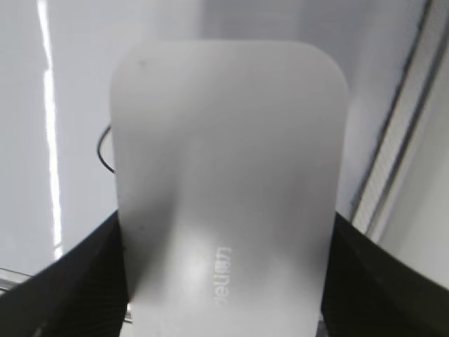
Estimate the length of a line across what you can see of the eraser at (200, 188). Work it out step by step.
Actual span ≈ 6.2 cm
Opposite edges: (116, 188), (337, 188)
Span in the image = 337 - 116 = 221 px
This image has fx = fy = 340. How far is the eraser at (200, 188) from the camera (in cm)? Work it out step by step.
Depth = focal length · actual span / span in the image = 340 · 6.2 / 221 = 9.5 cm
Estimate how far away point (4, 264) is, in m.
0.28
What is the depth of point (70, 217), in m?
0.26
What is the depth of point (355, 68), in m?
0.19
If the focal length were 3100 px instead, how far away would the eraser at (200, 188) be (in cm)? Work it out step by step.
Depth = focal length · actual span / span in the image = 3100 · 6.2 / 221 = 87.0 cm
